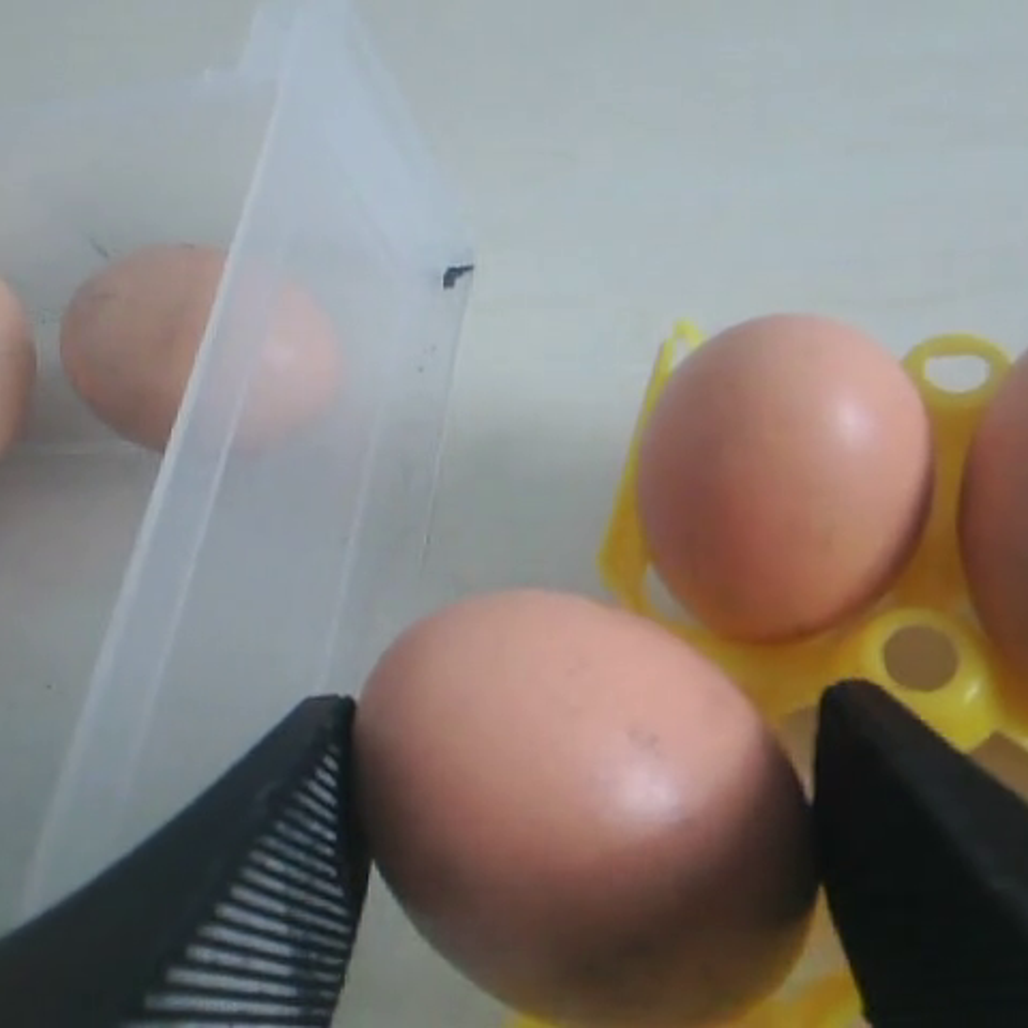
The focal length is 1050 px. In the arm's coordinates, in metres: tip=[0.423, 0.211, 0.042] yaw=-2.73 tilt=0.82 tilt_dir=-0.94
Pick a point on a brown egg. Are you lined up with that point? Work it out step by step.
Brown egg: at (579, 823)
Where the gripper would land if lowered vertically: (588, 770)
Gap right in the image ≈ 0.004 m
Gap up in the image ≈ -0.009 m
Image right, in the arm's axes = (cos(yaw), sin(yaw)) = (cos(-2.73), sin(-2.73)) = (-0.916, -0.400)
Image up, in the arm's axes = (-sin(yaw), cos(yaw)) = (0.400, -0.916)
Move = gap right × image right + gap up × image up = 0.004 × (-0.916, -0.400) + (-0.009) × (0.400, -0.916) = (-0.007, 0.007) m
Goal = tip + move = (0.423, 0.211) + (-0.007, 0.007) = (0.416, 0.218) m
Distance to move = √((-0.007)² + 0.007²) = 0.010 m
Lined up (within 0.02 m)? 0.010 < 0.02, so yes
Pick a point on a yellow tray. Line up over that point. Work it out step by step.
Yellow tray: at (926, 654)
Where the gripper would land if lowered vertically: (588, 770)
Gap right in the image ≈ 0.041 m
Gap up in the image ≈ 0.017 m
Image right, in the arm's axes = (cos(yaw), sin(yaw)) = (cos(-2.73), sin(-2.73)) = (-0.916, -0.400)
Image up, in the arm's axes = (-sin(yaw), cos(yaw)) = (0.400, -0.916)
Move = gap right × image right + gap up × image up = 0.041 × (-0.916, -0.400) + 0.017 × (0.400, -0.916) = (-0.031, -0.032) m
Goal = tip + move = (0.423, 0.211) + (-0.031, -0.032) = (0.392, 0.179) m
Distance to move = √((-0.031)² + (-0.032)²) = 0.045 m
Already lined up (within 0.02 m)? 0.045 ≥ 0.02, so no
